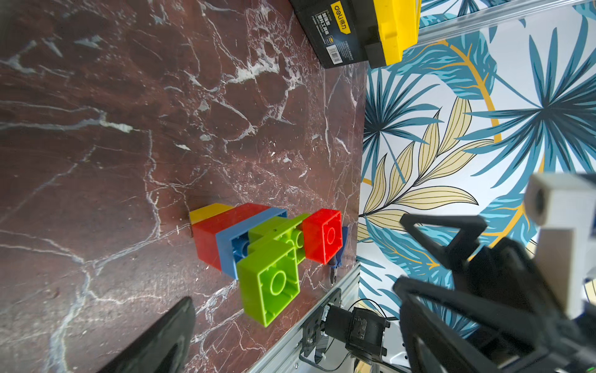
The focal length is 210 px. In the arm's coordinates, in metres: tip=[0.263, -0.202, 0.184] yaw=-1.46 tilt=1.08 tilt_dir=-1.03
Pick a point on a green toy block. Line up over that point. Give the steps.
Green toy block: at (258, 245)
Spot straight below the gripper: (248, 285)
Offset right in the image ≈ 0.025 m
Offset up in the image ≈ 0.009 m
Image right, in the arm's axes = (cos(yaw), sin(yaw)) = (cos(-1.46), sin(-1.46)) = (0.111, -0.994)
Image up, in the arm's axes = (-sin(yaw), cos(yaw)) = (0.994, 0.111)
Move = offset right · image right + offset up · image up = 0.025 · (0.111, -0.994) + 0.009 · (0.994, 0.111) = (0.012, -0.024) m
Target = tip + move = (0.263, -0.202) + (0.012, -0.024) = (0.275, -0.226) m
Length of the move = √(0.012² + (-0.024)²) = 0.027 m
Lined up before moving (within 0.02 m)? 0.027 ≥ 0.02, so no
